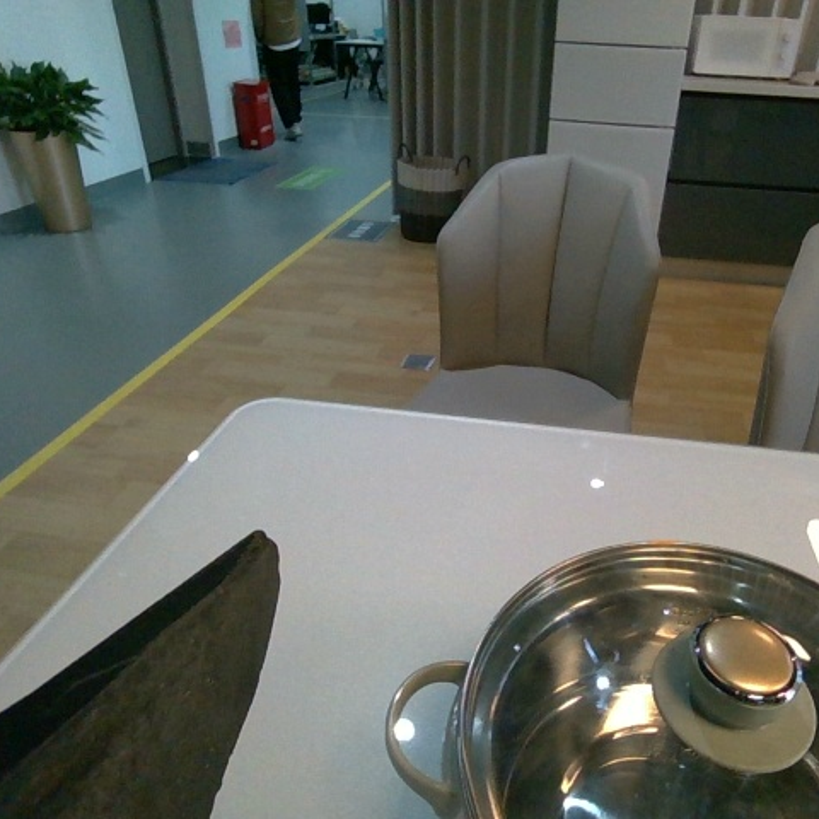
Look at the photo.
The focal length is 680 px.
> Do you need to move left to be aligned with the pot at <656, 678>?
no
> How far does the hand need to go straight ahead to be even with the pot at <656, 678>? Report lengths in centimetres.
13.1 cm
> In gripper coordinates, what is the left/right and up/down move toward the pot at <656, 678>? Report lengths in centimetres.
right 6.5 cm; down 18.8 cm
